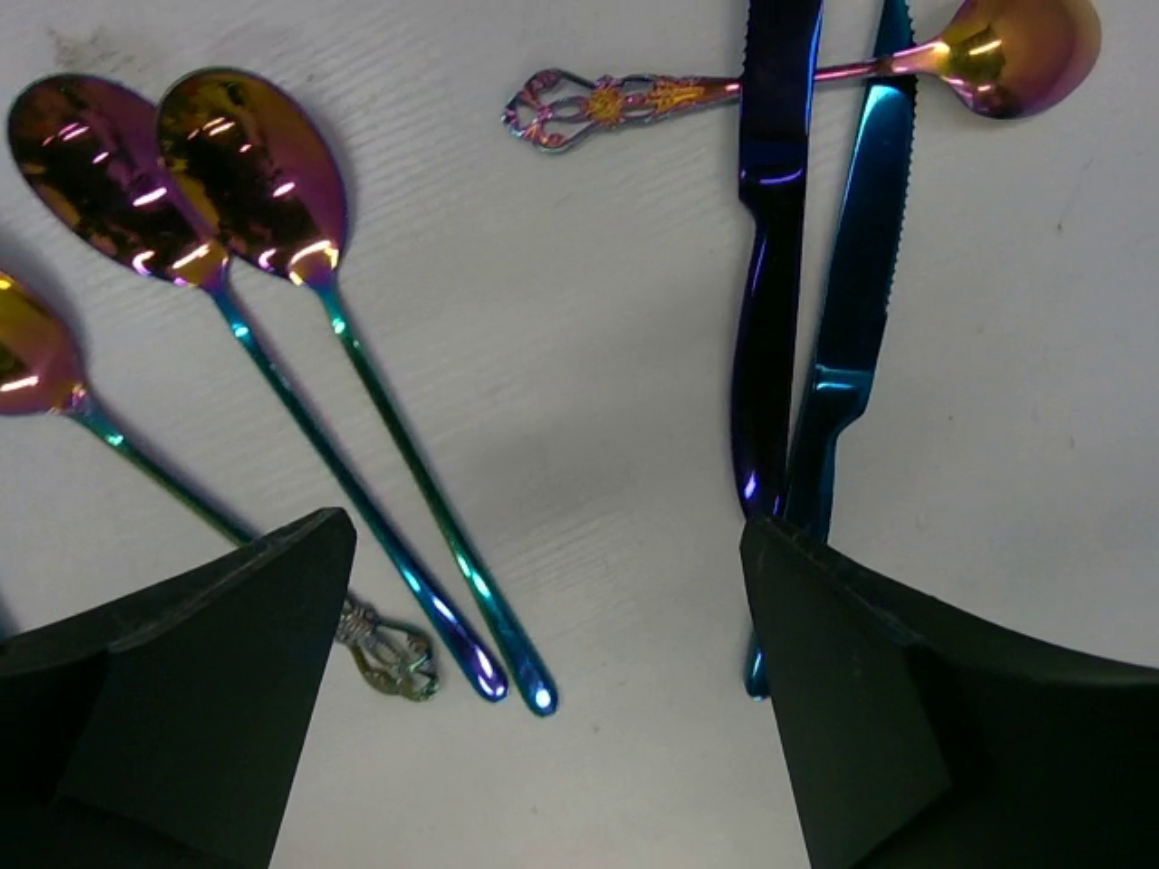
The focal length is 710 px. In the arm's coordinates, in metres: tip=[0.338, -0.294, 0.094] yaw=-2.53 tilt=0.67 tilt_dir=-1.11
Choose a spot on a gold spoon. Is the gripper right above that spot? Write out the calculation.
Gold spoon: pixel (1011, 58)
Going straight down, the gripper lands at: (528, 451)
Error right in the image ≈ 0.127 m
Error up in the image ≈ 0.108 m
Image right, in the arm's axes = (cos(yaw), sin(yaw)) = (cos(-2.53), sin(-2.53)) = (-0.819, -0.574)
Image up, in the arm's axes = (-sin(yaw), cos(yaw)) = (0.574, -0.819)
Move = error right × image right + error up × image up = 0.127 × (-0.819, -0.574) + 0.108 × (0.574, -0.819) = (-0.042, -0.161) m
Target = tip + move = (0.338, -0.294) + (-0.042, -0.161) = (0.296, -0.455) m
Length of the move = √((-0.042)² + (-0.161)²) = 0.166 m
Lined up (within 0.02 m)? 0.166 ≥ 0.02, so no
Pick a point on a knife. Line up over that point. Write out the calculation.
Knife: pixel (852, 330)
Going straight down, the gripper lands at: (528, 451)
Error right in the image ≈ 0.095 m
Error up in the image ≈ 0.036 m
Image right, in the arm's axes = (cos(yaw), sin(yaw)) = (cos(-2.53), sin(-2.53)) = (-0.819, -0.574)
Image up, in the arm's axes = (-sin(yaw), cos(yaw)) = (0.574, -0.819)
Move = error right × image right + error up × image up = 0.095 × (-0.819, -0.574) + 0.036 × (0.574, -0.819) = (-0.057, -0.084) m
Target = tip + move = (0.338, -0.294) + (-0.057, -0.084) = (0.281, -0.378) m
Length of the move = √((-0.057)² + (-0.084)²) = 0.102 m
Lined up already (within 0.02 m)? 0.102 ≥ 0.02, so no
